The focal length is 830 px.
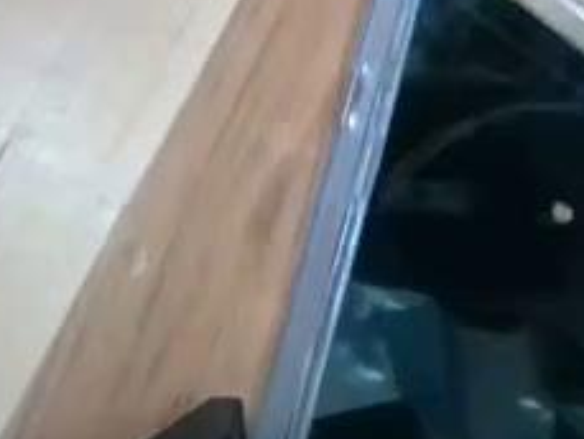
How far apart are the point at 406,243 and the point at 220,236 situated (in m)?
0.028

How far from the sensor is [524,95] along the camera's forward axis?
0.132 metres

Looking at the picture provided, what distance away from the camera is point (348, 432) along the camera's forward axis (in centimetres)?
10.9

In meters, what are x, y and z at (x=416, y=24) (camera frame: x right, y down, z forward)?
(0.019, -0.028, 0.124)

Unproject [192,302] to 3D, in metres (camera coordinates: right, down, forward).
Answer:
(-0.012, 0.010, 0.101)

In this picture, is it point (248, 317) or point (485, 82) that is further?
point (485, 82)

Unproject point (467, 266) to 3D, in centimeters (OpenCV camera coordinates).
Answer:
(2.6, 0.7, 12.2)

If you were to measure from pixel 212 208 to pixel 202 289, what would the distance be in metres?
0.010

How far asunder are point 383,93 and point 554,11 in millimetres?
39

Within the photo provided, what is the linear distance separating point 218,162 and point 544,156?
5.6cm

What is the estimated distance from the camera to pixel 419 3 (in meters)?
0.125

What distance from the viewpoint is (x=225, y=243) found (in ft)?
0.344

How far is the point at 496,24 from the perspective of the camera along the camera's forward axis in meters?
0.131

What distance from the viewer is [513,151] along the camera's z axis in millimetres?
129

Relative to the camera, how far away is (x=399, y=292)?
11.6cm

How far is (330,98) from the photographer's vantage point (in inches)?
4.55

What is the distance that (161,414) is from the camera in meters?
0.097

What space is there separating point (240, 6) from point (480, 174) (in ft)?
0.142

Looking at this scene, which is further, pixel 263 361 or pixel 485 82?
pixel 485 82
